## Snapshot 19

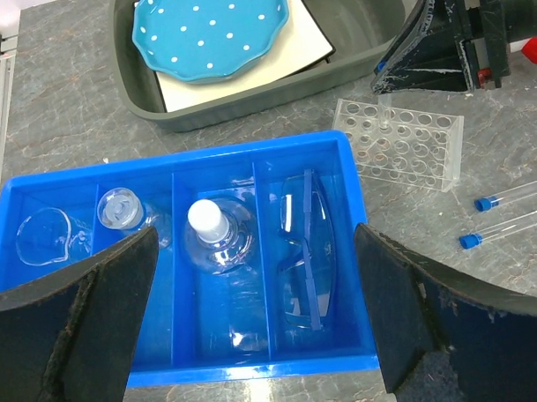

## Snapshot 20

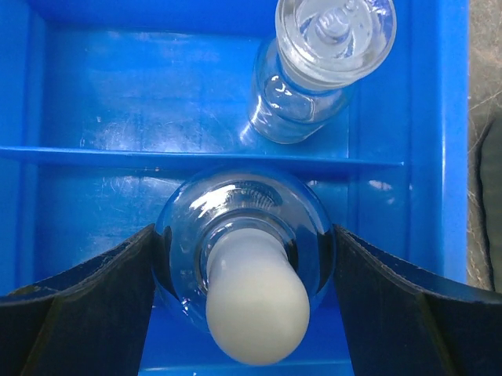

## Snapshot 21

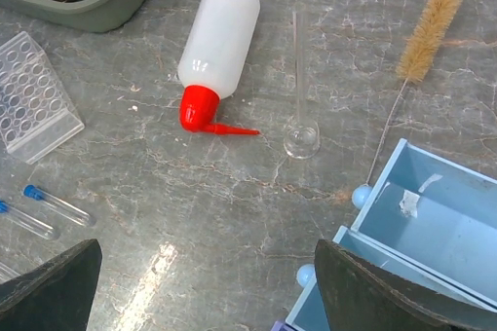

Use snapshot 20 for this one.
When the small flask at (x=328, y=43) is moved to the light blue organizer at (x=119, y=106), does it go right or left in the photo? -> Left
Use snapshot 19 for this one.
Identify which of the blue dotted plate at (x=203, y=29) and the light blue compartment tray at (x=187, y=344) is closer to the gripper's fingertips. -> The light blue compartment tray
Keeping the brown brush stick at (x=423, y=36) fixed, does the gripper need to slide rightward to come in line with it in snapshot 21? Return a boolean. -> True
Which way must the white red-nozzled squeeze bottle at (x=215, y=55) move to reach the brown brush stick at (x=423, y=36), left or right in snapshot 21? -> Right
